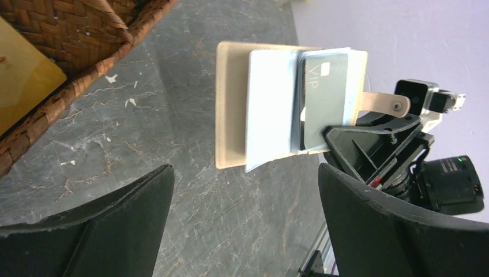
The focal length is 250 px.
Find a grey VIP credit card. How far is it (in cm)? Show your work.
Location: (324, 75)
Opposite edges: (321, 144), (325, 56)
Apparent span = √((325 − 321)² + (144 − 56)²) = 88 px
Actual span ≈ 8.3 cm
Depth = focal length × actual span ÷ apparent span = 250 × 8.3 ÷ 88 = 23.6 cm
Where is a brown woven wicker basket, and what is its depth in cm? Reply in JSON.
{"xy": [85, 32], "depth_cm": 14.2}
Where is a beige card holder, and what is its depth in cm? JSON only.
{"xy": [384, 103], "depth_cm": 25.8}
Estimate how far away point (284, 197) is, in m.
0.478
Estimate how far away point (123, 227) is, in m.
0.089
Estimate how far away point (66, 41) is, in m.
0.151
